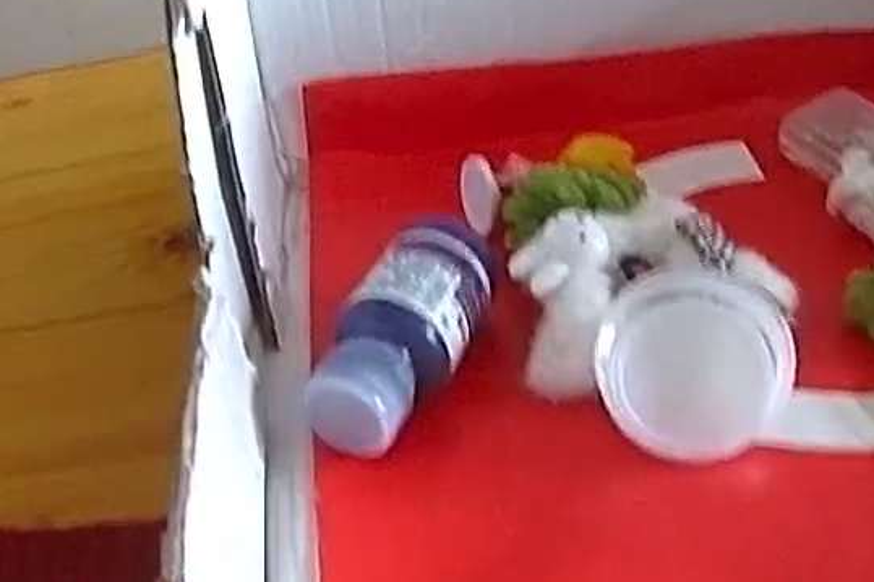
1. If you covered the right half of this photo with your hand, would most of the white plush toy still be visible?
no
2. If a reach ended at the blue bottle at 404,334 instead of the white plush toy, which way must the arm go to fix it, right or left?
right
